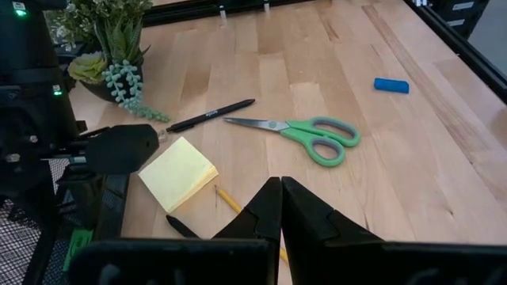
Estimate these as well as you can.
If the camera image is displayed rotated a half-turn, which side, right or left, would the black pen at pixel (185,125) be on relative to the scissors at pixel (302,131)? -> right
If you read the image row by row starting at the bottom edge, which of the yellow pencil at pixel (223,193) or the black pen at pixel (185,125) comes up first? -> the yellow pencil
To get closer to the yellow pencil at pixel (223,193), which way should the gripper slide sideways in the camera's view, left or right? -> left
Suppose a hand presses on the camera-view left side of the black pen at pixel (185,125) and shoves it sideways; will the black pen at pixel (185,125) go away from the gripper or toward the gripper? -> toward the gripper
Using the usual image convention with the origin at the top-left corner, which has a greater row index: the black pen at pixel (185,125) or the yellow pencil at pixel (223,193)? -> the yellow pencil
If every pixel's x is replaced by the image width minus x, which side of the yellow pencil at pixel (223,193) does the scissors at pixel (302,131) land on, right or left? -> left
